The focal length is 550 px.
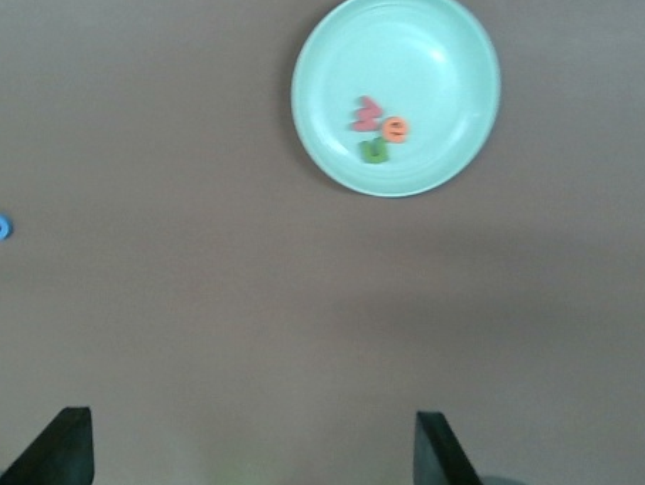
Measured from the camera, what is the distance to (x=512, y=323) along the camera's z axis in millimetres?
639

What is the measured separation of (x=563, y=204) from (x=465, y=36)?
0.211 metres

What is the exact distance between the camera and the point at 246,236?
0.585 metres

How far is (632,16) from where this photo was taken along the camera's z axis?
54.6 cm

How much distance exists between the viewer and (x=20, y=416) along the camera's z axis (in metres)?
0.631

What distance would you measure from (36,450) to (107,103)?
474 millimetres

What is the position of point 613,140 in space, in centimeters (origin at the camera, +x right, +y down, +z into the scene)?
(30.3, -10.7, 58.3)

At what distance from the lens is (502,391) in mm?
665

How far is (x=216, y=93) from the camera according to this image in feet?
1.765

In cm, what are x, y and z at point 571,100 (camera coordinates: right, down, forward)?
(25.4, -14.5, 56.7)

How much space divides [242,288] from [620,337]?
1.442ft

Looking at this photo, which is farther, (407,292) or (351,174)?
(407,292)

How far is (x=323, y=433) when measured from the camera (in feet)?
2.185

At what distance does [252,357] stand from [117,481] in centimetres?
23.8

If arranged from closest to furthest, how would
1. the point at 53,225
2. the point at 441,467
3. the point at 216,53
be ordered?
the point at 441,467
the point at 216,53
the point at 53,225

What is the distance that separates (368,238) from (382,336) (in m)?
0.118

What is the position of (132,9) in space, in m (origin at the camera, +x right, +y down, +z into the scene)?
(-0.182, -0.223, 0.509)

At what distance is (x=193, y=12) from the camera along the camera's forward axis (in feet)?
1.686

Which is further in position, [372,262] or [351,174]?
[372,262]

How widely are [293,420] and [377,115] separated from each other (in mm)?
365

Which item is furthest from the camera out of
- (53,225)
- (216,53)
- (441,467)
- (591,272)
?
(591,272)

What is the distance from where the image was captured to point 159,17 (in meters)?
0.513
